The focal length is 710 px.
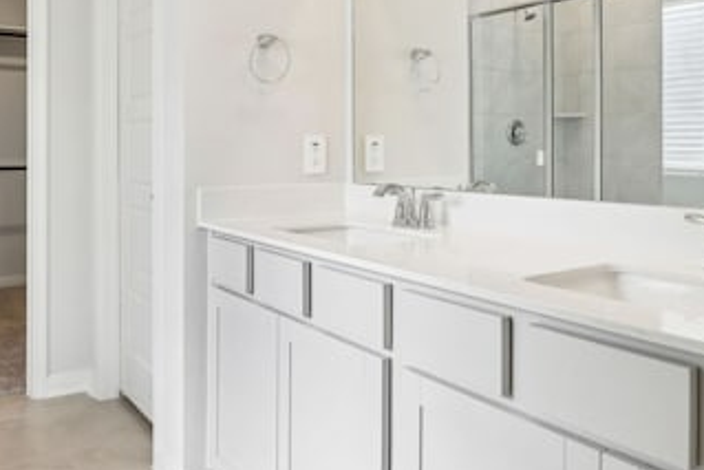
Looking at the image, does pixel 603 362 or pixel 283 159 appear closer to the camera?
pixel 603 362

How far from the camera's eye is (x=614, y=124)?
172cm

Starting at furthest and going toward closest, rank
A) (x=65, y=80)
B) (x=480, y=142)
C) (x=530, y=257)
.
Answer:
1. (x=65, y=80)
2. (x=480, y=142)
3. (x=530, y=257)

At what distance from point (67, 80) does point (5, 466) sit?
1605 mm

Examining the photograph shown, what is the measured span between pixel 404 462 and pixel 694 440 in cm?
65

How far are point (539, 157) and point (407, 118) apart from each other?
1.81 ft

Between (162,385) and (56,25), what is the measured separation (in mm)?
1691

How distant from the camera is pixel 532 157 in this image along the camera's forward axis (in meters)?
1.91

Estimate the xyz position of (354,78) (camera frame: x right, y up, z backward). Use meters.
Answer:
(0.01, 0.56, -2.47)

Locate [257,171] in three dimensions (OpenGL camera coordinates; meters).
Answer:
(-0.32, 0.22, -2.33)

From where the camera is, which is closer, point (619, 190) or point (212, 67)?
point (619, 190)

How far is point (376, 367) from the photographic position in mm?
1594

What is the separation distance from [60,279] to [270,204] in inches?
53.5

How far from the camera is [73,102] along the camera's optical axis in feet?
10.2

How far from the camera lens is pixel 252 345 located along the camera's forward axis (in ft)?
6.71

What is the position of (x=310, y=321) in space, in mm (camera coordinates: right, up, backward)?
(-108, -206, -1797)

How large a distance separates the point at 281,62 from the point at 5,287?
380cm

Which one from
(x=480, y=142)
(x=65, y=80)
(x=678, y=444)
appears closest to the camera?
(x=678, y=444)

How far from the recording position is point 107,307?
3156 millimetres

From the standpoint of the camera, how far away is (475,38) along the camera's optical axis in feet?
6.69

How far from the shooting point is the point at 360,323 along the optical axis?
1631mm

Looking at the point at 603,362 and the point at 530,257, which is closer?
the point at 603,362

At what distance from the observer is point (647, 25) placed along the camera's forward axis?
163 centimetres
